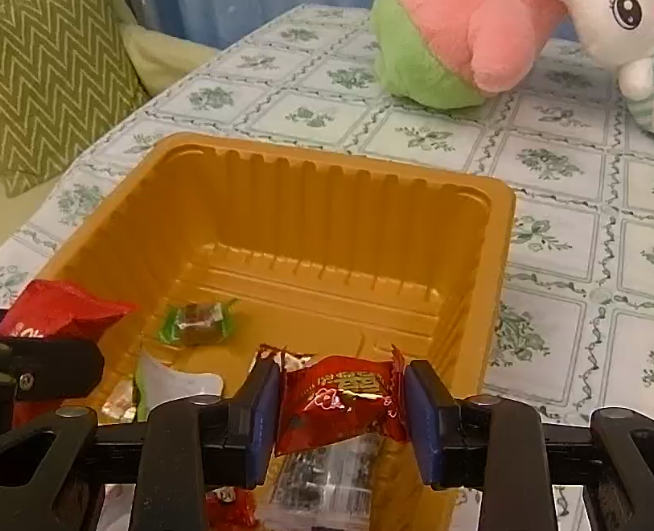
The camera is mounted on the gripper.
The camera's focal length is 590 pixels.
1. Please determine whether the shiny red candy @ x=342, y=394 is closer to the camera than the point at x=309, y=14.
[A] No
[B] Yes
B
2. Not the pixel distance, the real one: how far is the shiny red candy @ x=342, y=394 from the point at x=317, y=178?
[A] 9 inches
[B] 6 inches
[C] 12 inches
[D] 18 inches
A
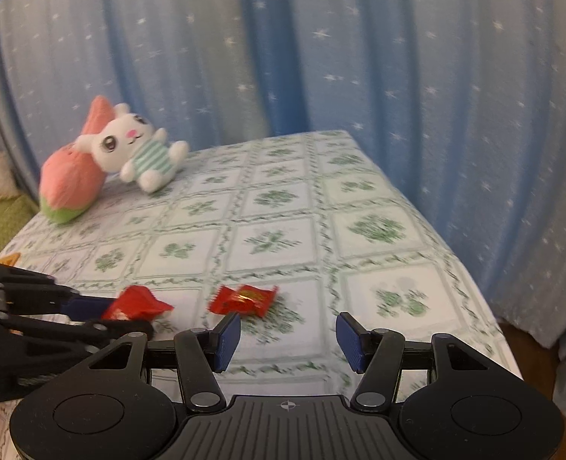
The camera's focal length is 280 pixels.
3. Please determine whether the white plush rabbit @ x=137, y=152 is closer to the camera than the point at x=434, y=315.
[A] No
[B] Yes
A
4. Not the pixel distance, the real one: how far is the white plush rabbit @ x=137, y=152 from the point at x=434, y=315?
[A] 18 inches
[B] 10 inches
A
